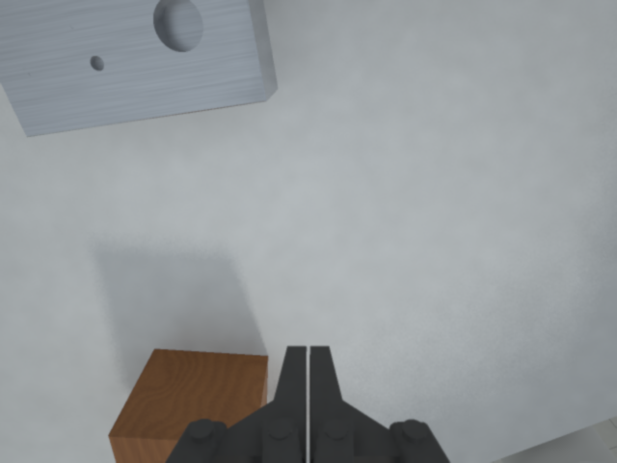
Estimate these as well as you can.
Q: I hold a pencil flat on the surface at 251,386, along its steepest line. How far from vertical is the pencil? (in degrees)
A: 0
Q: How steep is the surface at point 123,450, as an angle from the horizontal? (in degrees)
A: 0
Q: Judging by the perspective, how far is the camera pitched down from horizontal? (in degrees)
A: 63
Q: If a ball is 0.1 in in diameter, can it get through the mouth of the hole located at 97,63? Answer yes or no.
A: Yes
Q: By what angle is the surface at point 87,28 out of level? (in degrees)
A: 0
